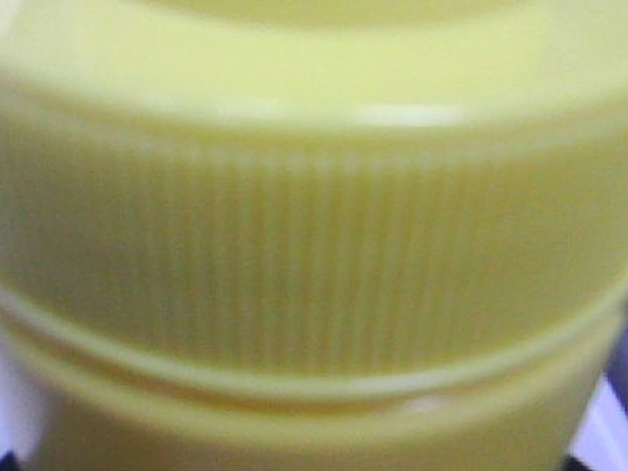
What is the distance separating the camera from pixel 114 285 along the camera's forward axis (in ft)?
0.138

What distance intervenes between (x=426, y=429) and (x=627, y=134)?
0.286 feet

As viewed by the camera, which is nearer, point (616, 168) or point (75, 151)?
point (75, 151)

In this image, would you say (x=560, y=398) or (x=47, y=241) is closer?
(x=47, y=241)

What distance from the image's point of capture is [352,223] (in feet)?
0.132

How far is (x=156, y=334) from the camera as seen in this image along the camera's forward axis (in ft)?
0.143

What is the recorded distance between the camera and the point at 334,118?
3.9 cm

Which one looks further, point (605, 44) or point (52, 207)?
point (605, 44)

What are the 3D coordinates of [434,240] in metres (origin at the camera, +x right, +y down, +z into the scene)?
(0.007, 0.000, 0.042)

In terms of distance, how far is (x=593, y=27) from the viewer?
3.88 inches

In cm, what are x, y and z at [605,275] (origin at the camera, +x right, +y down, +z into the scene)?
(3.2, 0.5, 8.7)

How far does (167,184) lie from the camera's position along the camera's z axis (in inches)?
1.53

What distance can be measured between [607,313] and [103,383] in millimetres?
61

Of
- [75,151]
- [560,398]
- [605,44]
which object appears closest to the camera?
[75,151]

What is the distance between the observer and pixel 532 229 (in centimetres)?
4.6

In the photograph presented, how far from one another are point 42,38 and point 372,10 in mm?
23

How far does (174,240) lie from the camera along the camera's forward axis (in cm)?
4.0

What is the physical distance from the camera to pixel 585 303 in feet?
0.245

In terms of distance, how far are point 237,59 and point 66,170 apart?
0.012m

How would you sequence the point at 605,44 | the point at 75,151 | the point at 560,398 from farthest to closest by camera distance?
1. the point at 605,44
2. the point at 560,398
3. the point at 75,151

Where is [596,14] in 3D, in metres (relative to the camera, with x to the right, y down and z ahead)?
(0.037, -0.029, 0.106)

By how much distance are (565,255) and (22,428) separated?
4.2cm

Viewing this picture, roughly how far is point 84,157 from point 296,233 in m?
0.012
